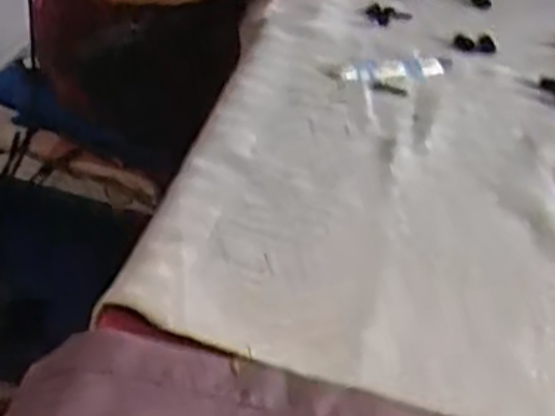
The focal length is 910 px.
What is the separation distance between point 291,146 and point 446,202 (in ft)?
0.383

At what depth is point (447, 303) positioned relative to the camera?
0.597 meters

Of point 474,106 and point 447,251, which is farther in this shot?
point 474,106

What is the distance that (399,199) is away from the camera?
666 millimetres

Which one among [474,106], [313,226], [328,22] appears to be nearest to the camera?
[313,226]

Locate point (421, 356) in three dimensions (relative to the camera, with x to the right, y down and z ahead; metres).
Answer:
(0.079, 0.083, 0.546)

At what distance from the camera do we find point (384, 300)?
58.0 cm

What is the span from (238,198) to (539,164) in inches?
9.35

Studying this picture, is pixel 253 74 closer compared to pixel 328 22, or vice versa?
pixel 253 74

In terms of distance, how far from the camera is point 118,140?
3.515 feet

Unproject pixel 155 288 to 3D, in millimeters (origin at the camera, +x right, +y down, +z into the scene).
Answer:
(-73, 47, 539)

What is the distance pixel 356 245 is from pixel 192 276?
122 millimetres

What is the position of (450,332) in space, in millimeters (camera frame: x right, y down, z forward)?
(99, 72, 569)

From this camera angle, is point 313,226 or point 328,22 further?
point 328,22

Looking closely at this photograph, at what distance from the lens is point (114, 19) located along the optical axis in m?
1.015

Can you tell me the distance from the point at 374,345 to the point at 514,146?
262mm

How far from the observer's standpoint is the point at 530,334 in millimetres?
577

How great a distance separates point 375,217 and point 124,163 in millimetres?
495

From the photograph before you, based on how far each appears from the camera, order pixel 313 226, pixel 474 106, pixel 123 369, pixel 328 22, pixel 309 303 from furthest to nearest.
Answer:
pixel 328 22 → pixel 474 106 → pixel 313 226 → pixel 309 303 → pixel 123 369

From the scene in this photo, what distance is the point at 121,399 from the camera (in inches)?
18.60

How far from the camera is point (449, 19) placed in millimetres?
931

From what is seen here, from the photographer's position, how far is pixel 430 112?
76.4cm

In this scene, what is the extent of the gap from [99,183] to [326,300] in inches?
22.11
